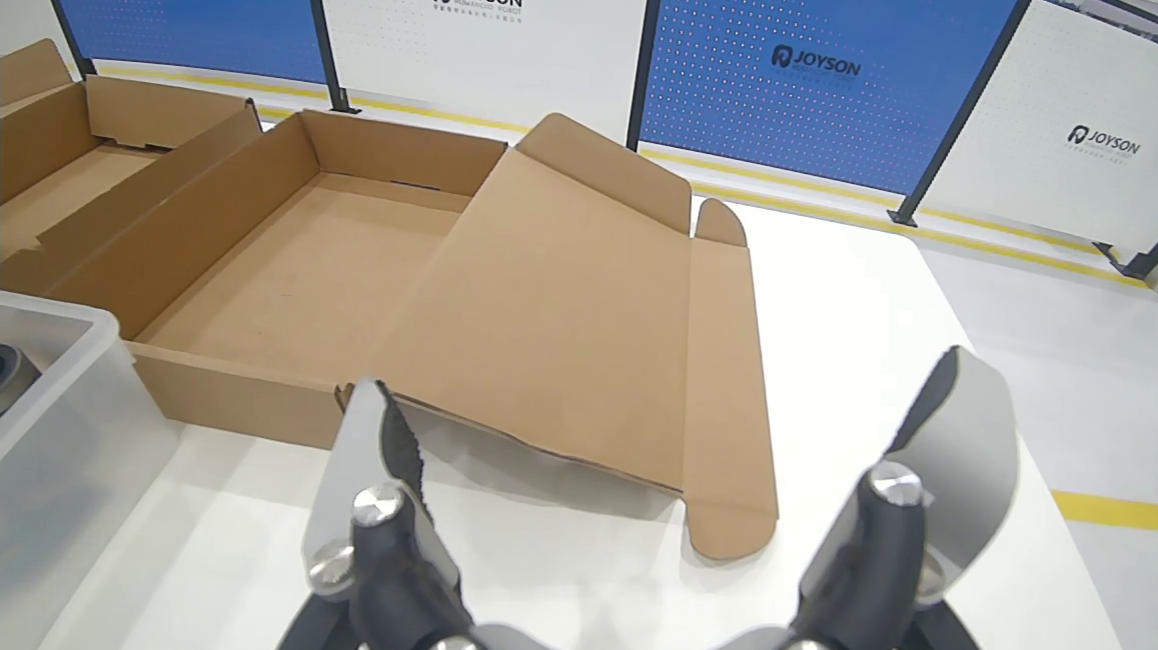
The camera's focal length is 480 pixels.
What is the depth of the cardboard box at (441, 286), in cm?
36.7
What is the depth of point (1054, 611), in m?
0.291
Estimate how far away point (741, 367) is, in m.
0.393
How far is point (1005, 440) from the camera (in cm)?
8.2
